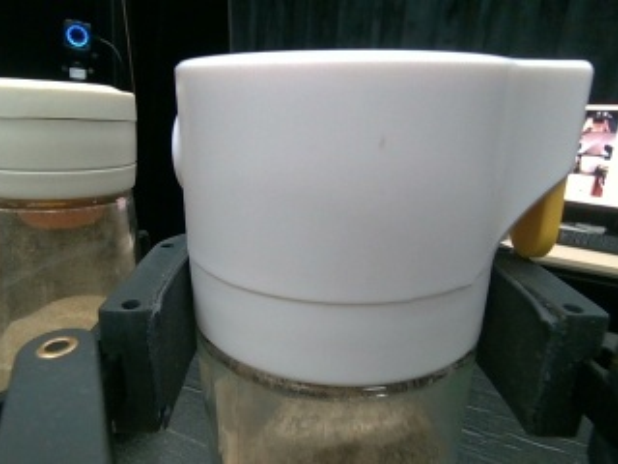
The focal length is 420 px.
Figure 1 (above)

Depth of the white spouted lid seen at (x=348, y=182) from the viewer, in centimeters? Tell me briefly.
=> It's 5.8 centimetres away.
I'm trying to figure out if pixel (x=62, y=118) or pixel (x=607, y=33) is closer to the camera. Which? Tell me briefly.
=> Going with pixel (x=62, y=118).
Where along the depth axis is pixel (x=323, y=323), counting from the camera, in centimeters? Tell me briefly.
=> 6.6 centimetres, roughly.
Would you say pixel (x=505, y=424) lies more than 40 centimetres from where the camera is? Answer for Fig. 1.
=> No
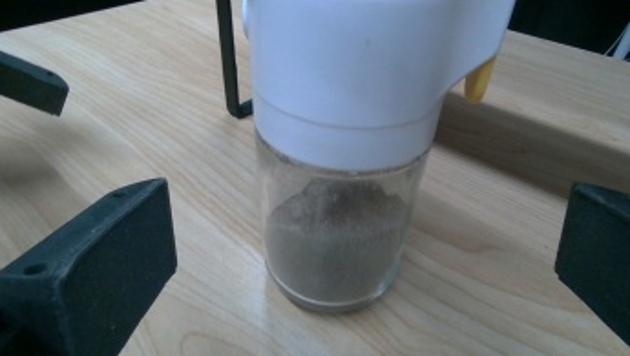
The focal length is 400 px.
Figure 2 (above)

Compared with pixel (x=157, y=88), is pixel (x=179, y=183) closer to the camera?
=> Yes
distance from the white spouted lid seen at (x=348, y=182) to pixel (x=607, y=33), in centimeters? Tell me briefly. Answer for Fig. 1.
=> Somewhere around 272.0 centimetres.
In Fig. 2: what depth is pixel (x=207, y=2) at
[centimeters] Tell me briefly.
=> 47.1 centimetres.
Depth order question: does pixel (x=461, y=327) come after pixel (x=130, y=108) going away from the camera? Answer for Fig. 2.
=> No
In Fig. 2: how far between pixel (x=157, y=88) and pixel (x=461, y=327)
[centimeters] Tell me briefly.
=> 27.6 centimetres
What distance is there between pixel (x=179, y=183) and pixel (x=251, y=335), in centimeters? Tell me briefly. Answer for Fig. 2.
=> roughly 10.6 centimetres
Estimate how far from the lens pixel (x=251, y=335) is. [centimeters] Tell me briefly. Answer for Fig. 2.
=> About 17.0 centimetres.
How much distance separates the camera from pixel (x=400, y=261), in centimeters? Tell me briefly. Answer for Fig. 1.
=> I'd say 6.3 centimetres.
